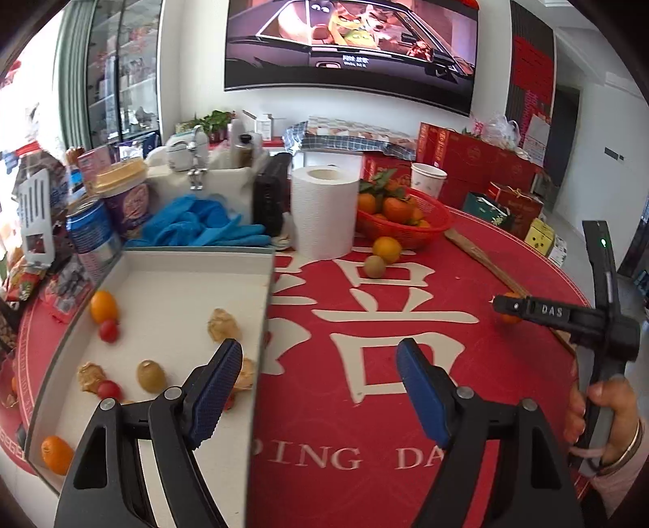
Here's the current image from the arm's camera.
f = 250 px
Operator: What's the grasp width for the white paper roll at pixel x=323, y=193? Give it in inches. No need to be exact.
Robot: 3
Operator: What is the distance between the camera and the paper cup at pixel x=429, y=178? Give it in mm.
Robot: 407
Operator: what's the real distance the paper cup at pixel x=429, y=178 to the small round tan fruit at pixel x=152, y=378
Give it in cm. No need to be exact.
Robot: 50
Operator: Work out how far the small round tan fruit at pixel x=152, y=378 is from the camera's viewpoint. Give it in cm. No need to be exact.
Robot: 15
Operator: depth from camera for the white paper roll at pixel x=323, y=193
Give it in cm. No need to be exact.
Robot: 26
